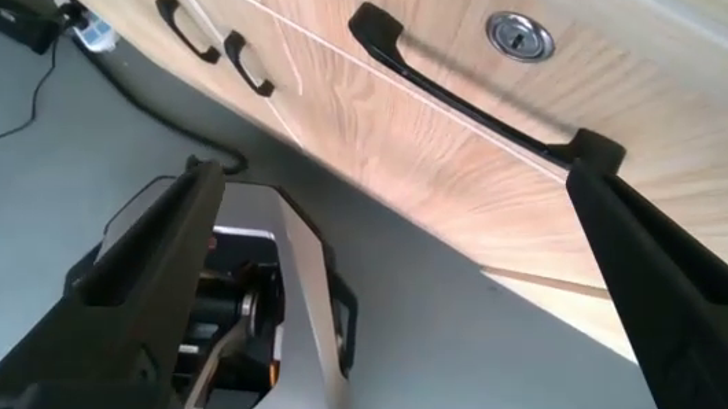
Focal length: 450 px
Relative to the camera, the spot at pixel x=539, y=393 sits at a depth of 36.4 inches.
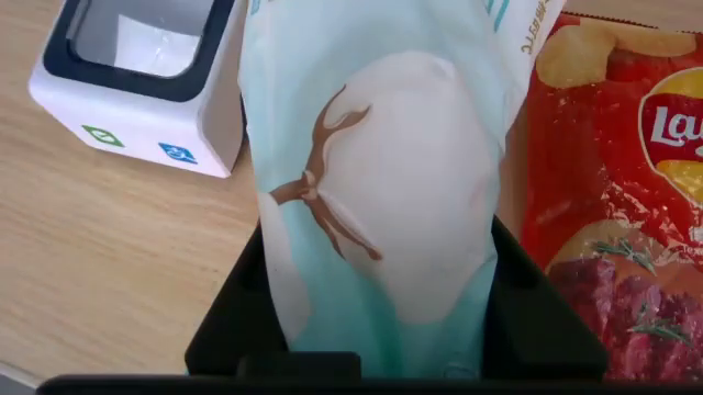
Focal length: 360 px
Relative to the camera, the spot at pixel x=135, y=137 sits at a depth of 7.7 inches.
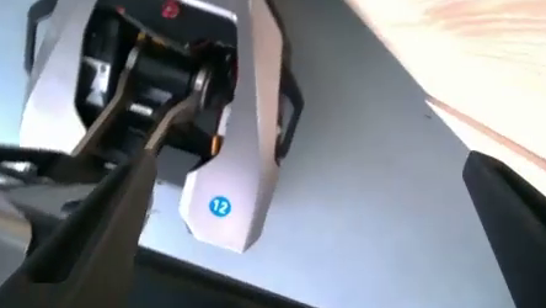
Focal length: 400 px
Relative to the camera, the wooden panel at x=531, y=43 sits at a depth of 10.0 inches.
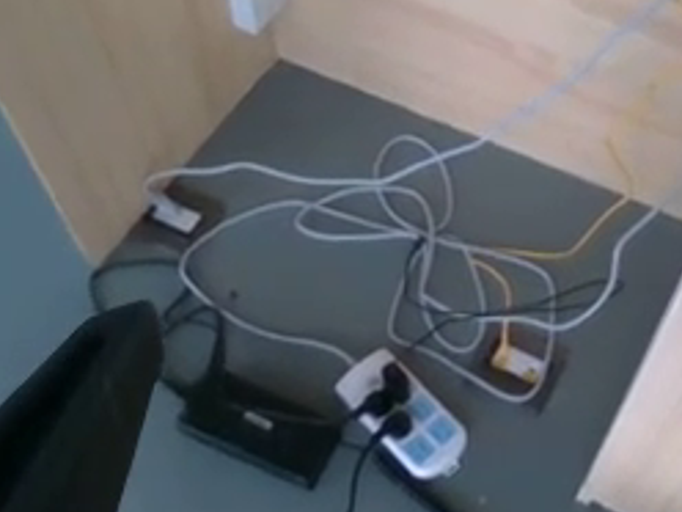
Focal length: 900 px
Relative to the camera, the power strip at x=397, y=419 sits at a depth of 38.0 inches.
